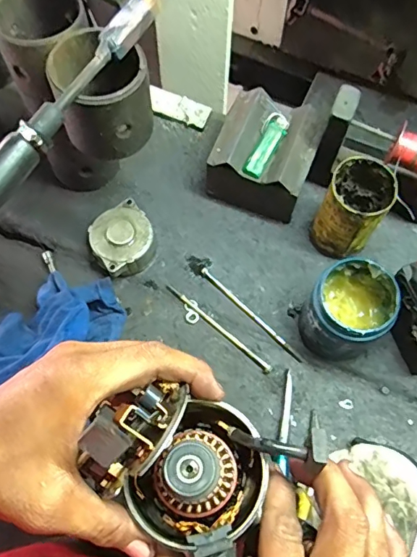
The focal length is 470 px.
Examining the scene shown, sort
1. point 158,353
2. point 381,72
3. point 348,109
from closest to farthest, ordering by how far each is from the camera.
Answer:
point 158,353
point 348,109
point 381,72

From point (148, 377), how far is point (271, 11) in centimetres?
102.1

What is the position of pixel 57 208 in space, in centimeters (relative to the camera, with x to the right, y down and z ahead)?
(-20.6, -9.3, 66.5)

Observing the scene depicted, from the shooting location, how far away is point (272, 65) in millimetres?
1131

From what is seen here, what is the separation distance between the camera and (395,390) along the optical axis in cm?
56.2

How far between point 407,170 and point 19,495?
529 mm

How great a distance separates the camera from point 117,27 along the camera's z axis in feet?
1.440

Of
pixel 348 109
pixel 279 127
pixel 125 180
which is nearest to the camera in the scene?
pixel 348 109

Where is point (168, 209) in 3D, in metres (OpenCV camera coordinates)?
(-0.054, -0.092, 0.656)

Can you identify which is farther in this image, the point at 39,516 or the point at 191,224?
the point at 191,224

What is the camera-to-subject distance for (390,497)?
494mm

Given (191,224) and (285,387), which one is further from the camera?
(191,224)

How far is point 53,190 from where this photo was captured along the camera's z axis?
67.0cm

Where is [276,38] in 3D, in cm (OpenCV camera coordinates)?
(15.1, -52.8, 110.0)

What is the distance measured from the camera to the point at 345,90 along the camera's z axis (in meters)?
0.547

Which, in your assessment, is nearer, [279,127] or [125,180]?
[279,127]

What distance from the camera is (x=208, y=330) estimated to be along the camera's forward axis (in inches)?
23.16

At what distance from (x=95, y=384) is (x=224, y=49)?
0.707 meters

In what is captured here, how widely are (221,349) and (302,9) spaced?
3.436ft

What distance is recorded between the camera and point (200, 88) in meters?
0.875

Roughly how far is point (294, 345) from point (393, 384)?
0.129m

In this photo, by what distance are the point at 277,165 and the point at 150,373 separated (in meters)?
0.401

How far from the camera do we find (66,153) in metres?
0.595
